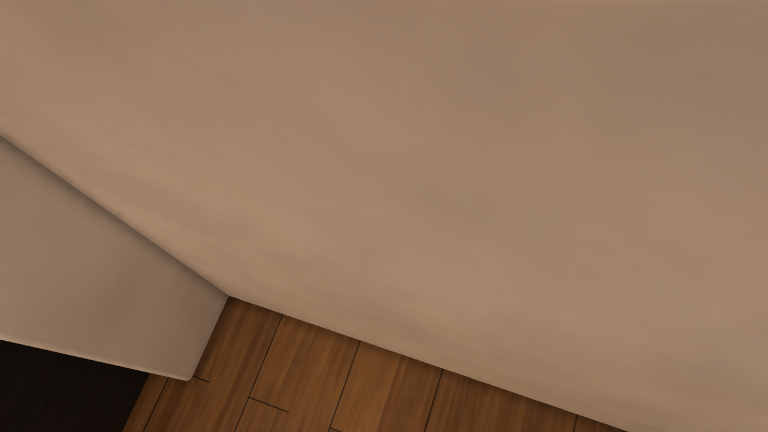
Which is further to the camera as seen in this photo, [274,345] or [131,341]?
[274,345]

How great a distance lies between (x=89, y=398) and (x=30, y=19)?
50.76 inches

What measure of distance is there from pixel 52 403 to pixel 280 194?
106.9 cm

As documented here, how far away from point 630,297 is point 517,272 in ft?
0.397

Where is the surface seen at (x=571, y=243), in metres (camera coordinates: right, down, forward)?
(0.174, 0.026, 0.491)

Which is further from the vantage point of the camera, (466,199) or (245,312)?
(245,312)

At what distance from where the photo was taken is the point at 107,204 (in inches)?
41.90

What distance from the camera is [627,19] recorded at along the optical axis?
245mm

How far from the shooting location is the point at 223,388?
1705mm

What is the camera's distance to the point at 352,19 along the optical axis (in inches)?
12.18

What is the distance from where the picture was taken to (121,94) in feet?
1.727

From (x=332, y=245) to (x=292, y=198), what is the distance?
153 mm

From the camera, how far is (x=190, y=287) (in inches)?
60.84

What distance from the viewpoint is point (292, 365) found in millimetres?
1716

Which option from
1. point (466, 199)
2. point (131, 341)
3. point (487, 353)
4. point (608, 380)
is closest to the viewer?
point (466, 199)

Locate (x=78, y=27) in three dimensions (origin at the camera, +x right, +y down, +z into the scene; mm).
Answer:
(-248, -153, 430)

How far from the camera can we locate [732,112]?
27.6 centimetres

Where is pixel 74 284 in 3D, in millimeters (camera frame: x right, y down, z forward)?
(-637, 141, 1089)

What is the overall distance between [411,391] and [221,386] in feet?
2.011

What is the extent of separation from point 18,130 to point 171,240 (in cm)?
46.0

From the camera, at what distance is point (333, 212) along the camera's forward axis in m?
0.639

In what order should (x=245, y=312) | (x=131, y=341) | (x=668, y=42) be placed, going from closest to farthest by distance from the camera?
(x=668, y=42), (x=131, y=341), (x=245, y=312)

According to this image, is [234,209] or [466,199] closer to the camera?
[466,199]
